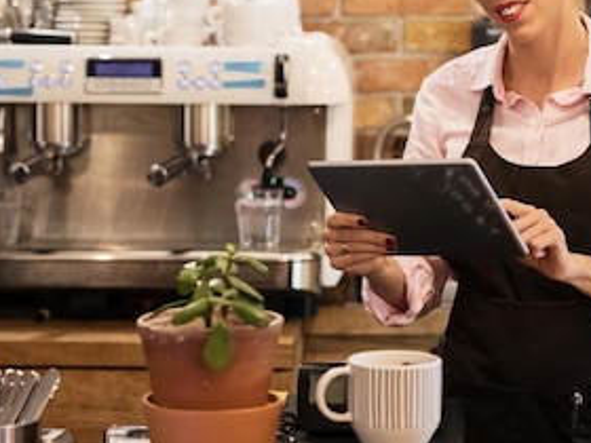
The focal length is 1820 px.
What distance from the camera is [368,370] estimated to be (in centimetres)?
208

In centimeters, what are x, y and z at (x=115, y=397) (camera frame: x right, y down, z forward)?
(-35, 34, 361)

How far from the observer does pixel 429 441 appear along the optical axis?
7.00 feet

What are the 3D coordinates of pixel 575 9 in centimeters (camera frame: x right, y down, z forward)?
(42, -32, 275)

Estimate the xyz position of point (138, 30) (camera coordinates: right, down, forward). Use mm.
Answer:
(-331, -402, 3853)

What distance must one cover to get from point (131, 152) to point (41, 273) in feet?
1.13

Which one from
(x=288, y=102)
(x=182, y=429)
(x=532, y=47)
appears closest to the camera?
(x=182, y=429)

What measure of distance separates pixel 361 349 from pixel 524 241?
158 centimetres

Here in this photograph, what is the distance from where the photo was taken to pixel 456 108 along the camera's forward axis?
2.79m

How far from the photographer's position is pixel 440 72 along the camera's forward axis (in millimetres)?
2803

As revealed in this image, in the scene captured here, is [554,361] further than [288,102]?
No

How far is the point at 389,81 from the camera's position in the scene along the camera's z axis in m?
4.25

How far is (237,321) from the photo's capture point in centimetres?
206

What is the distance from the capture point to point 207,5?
389 cm

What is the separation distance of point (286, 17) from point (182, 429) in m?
1.88

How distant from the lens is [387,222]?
89.7 inches

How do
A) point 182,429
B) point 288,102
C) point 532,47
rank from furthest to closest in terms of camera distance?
point 288,102
point 532,47
point 182,429

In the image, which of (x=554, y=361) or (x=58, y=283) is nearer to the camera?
(x=554, y=361)

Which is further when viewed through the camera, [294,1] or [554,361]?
[294,1]

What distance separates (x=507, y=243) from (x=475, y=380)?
0.57 m

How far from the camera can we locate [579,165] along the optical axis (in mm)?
2674

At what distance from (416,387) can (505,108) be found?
0.79m

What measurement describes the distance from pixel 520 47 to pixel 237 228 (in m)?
1.29
